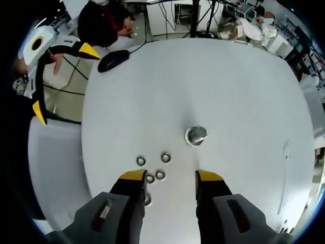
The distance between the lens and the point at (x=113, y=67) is 0.260 metres.
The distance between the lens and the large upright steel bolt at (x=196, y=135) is 0.146 metres.
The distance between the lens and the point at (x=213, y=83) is 0.231 metres.
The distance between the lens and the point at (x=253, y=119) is 0.204 metres.
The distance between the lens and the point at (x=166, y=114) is 0.218 metres.
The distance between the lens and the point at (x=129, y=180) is 0.079 metres.
